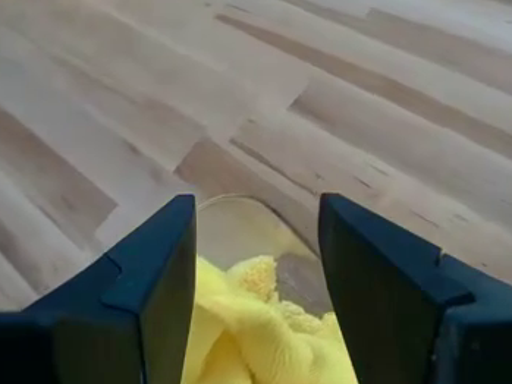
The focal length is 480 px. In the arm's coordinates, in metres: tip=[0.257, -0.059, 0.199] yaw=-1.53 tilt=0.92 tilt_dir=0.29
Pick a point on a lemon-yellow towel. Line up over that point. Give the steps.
Lemon-yellow towel: at (263, 349)
Going straight down, the gripper lands at: (343, 332)
Gap right in the image ≈ -0.025 m
Gap up in the image ≈ -0.019 m
Image right, in the arm's axes = (cos(yaw), sin(yaw)) = (cos(-1.53), sin(-1.53)) = (0.041, -0.999)
Image up, in the arm's axes = (-sin(yaw), cos(yaw)) = (0.999, 0.041)
Move = gap right * image right + gap up * image up = -0.025 * (0.041, -0.999) + (-0.019) * (0.999, 0.041) = (-0.020, 0.024) m
Target = tip + move = (0.257, -0.059) + (-0.020, 0.024) = (0.237, -0.035) m
Distance to move = sqrt((-0.020)^2 + 0.024^2) = 0.031 m
Lined up to begin with (within 0.02 m)? 0.031 >= 0.02, so no
